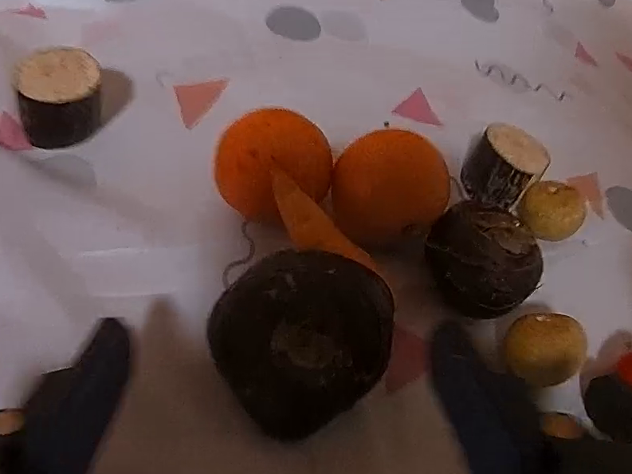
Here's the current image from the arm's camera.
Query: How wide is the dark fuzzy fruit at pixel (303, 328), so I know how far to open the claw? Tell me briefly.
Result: To fit around the dark fuzzy fruit at pixel (303, 328), the fingers should spread 4.7cm.
